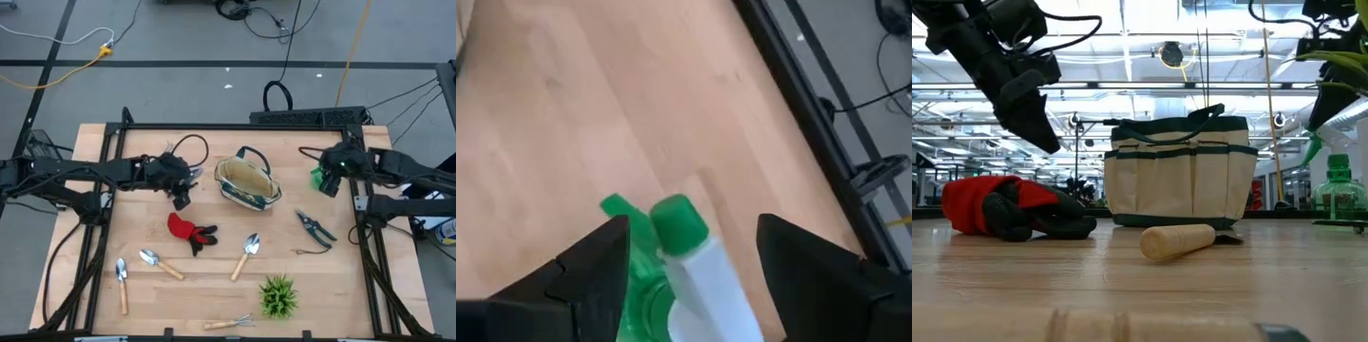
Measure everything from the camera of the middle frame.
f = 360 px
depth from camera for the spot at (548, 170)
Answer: 254 millimeters.
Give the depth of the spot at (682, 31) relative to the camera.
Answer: 328 millimeters.
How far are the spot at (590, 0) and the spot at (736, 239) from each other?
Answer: 239 millimeters.
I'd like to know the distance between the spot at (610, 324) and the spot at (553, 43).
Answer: 253 millimeters.
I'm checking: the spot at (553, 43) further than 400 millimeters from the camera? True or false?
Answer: False.
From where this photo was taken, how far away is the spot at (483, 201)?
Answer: 232 millimeters.
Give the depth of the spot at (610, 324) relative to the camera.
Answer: 82 millimeters.
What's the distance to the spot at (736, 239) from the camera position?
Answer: 304 millimeters.
